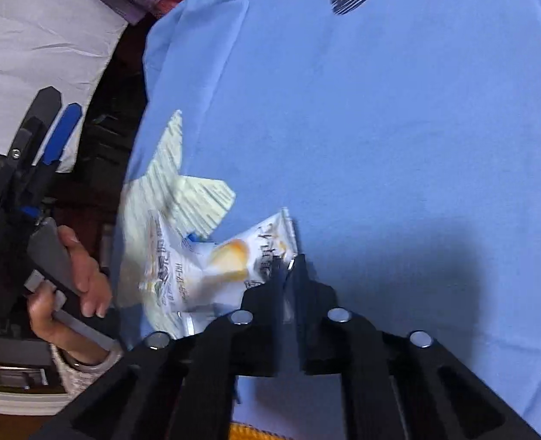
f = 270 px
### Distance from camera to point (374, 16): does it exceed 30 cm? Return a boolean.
false

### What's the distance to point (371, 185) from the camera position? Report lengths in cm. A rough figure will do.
12 cm

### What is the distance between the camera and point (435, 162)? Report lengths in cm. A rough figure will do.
10 cm

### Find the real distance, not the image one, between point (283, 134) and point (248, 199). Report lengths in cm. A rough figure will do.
5 cm

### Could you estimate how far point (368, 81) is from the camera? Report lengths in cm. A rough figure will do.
13 cm

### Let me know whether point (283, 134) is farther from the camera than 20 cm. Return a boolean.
false

